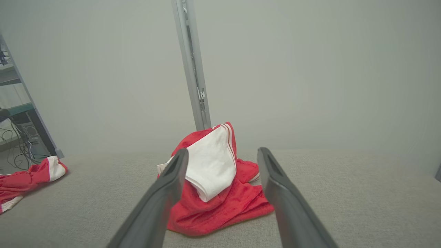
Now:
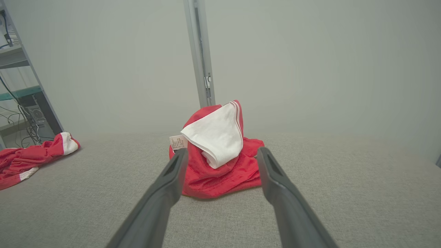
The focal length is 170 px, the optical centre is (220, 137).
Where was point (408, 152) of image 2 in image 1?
[410, 170]
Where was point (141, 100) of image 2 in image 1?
[134, 116]
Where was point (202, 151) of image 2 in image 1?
[190, 183]
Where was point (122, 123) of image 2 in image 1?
[116, 140]
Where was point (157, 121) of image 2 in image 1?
[151, 137]
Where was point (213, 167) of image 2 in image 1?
[204, 200]
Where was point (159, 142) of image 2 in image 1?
[150, 164]
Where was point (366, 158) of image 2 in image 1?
[367, 179]
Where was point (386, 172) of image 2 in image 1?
[389, 194]
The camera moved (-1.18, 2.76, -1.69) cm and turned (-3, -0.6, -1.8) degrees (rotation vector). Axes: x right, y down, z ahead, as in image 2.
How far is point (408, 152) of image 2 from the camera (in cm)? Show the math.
Same point in image 1: (410, 170)
Lens distortion: too large to triangulate
Depth ≈ 32.7 cm
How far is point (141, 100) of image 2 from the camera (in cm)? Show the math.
Same point in image 1: (134, 116)
Lens distortion: small
Without the rotation = (134, 116) rotated by (3, 0.6, 1.8) degrees = (136, 104)
Disparity in x = 136 − 141 = -5 px, too small to triangulate
Depth ≈ 84.8 cm
